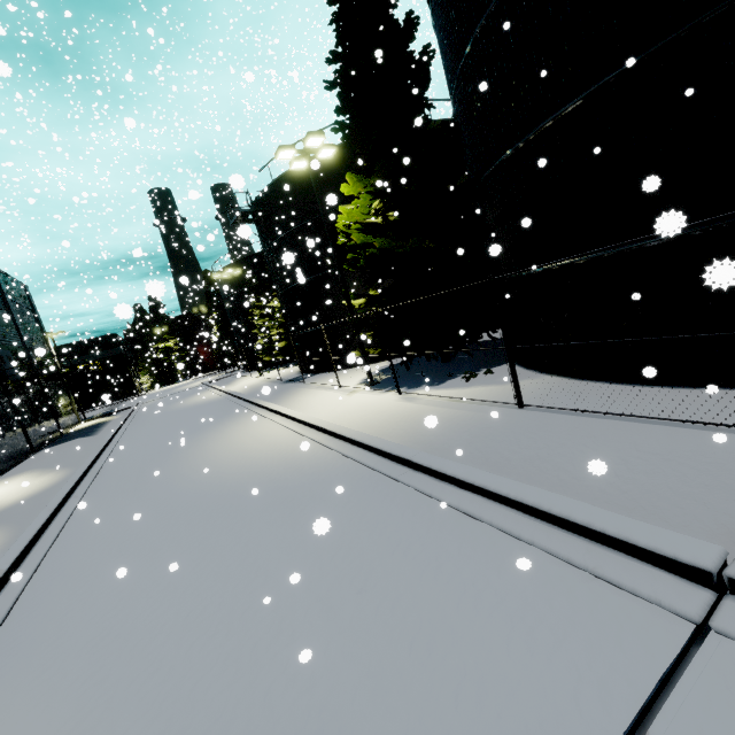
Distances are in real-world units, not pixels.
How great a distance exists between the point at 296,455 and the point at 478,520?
238 inches

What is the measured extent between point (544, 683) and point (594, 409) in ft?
18.9

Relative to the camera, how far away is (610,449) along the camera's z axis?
5.85m

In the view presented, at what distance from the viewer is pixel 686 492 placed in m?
4.63

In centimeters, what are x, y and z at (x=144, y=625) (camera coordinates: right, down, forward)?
(-304, 351, 500)

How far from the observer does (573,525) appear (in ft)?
14.1

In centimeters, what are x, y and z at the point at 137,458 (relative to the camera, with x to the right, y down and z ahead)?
(-958, 380, 1529)

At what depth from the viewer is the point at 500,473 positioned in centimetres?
659

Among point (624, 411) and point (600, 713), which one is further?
point (624, 411)

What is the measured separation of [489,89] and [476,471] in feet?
31.7

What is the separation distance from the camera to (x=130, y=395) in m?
62.2

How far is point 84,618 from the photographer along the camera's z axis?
552cm

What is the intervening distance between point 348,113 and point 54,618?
17.2 meters

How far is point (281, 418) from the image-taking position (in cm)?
1475

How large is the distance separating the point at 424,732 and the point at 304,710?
3.62 feet

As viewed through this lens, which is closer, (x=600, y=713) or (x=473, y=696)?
(x=600, y=713)

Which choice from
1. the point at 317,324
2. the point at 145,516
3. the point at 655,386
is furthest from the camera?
the point at 317,324

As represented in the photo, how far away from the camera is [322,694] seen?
3363 mm

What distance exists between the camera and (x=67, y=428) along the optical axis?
114 feet

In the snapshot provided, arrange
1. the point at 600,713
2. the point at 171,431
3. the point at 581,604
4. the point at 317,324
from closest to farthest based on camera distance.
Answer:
the point at 600,713, the point at 581,604, the point at 171,431, the point at 317,324

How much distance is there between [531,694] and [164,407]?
35586 mm

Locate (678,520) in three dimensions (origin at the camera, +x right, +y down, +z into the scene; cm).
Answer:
(372, 184, 440)
